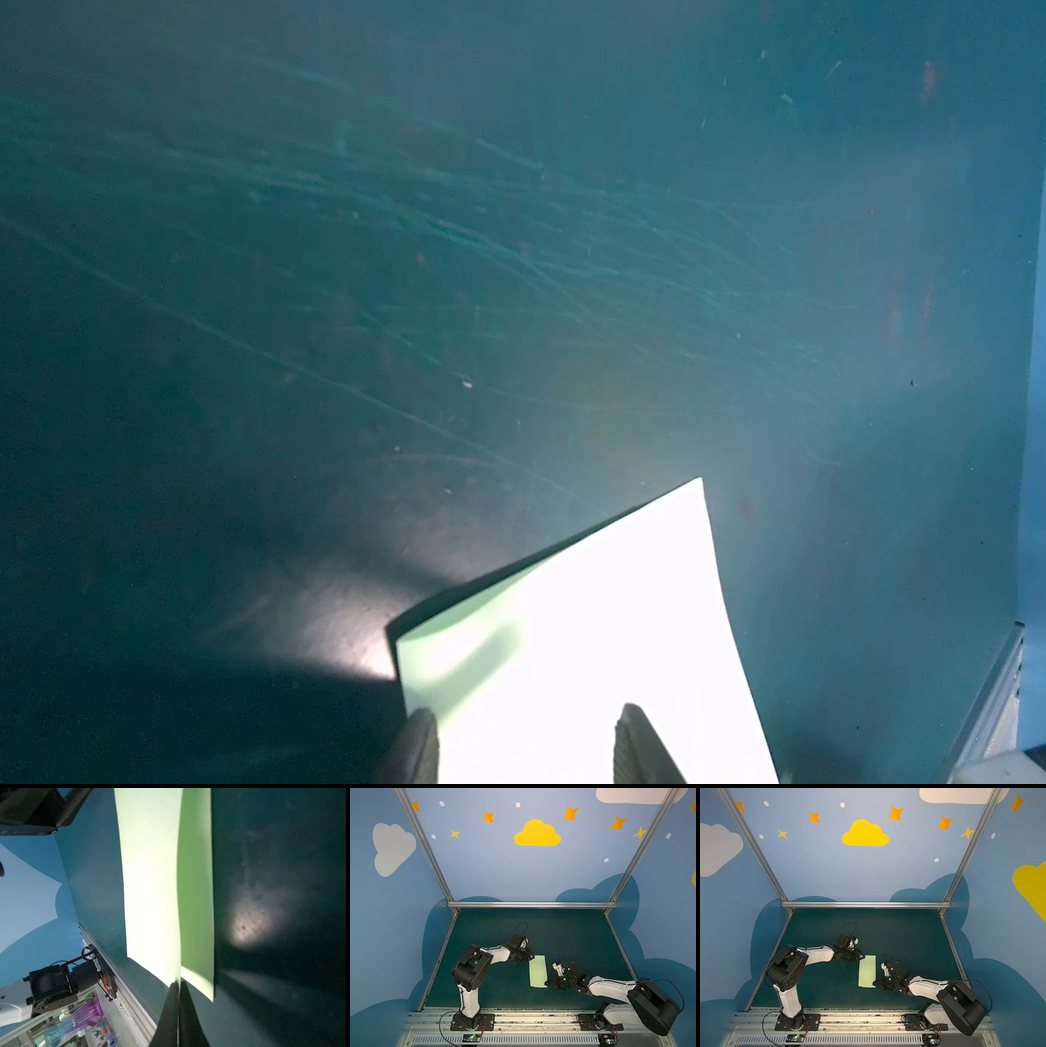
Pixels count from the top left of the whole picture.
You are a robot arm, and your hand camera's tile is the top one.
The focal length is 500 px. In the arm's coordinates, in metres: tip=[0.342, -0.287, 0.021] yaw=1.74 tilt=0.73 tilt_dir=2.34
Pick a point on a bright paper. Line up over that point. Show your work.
Bright paper: pixel (591, 648)
Where the gripper would land: (488, 684)
Error right in the image ~ 0.030 m
Error up in the image ~ -0.002 m
Image right, in the arm's axes = (cos(yaw), sin(yaw)) = (cos(1.74), sin(1.74)) = (-0.168, 0.986)
Image up, in the arm's axes = (-sin(yaw), cos(yaw)) = (-0.986, -0.168)
Move = error right * image right + error up * image up = 0.030 * (-0.168, 0.986) + (-0.002) * (-0.986, -0.168) = (-0.003, 0.030) m
Target = tip + move = (0.342, -0.287) + (-0.003, 0.030) = (0.339, -0.257) m
Length of the move = sqrt((-0.003)**2 + 0.030**2) = 0.030 m
Lined up already (within 0.02 m)? 0.030 >= 0.02, so no
